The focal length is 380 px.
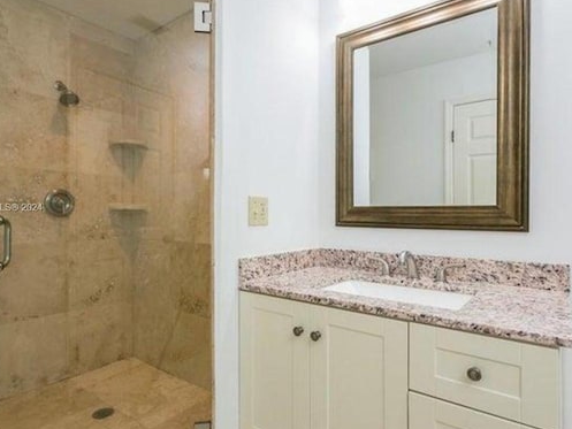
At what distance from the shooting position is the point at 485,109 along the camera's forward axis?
141 cm

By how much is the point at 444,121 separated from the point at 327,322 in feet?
3.01

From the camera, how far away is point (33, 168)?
1955mm

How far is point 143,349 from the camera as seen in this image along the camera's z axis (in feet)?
7.11

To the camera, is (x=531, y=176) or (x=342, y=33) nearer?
(x=531, y=176)

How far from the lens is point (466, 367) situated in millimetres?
955

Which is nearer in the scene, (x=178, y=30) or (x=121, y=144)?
(x=178, y=30)

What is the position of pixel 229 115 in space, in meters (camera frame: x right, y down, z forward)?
(-0.21, -0.37, 1.39)

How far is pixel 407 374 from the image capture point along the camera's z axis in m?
1.04

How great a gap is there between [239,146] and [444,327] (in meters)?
0.91

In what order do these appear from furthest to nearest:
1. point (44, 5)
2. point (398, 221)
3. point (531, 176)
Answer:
point (44, 5) > point (398, 221) > point (531, 176)

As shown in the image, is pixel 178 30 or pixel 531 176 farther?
pixel 178 30

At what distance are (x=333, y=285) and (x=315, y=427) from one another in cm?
47

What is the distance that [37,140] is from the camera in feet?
6.45

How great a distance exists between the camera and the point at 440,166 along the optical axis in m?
1.53

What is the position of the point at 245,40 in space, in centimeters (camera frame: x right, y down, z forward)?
(-16, -67, 145)

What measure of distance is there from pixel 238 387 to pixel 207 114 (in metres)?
1.09

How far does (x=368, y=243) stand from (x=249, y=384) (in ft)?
2.52

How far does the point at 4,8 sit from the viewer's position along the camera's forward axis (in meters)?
1.82

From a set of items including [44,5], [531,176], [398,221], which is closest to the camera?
[531,176]

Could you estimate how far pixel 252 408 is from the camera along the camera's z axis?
139 cm

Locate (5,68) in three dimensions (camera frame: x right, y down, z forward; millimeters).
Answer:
(-1431, -744, 1853)

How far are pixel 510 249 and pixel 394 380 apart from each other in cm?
67
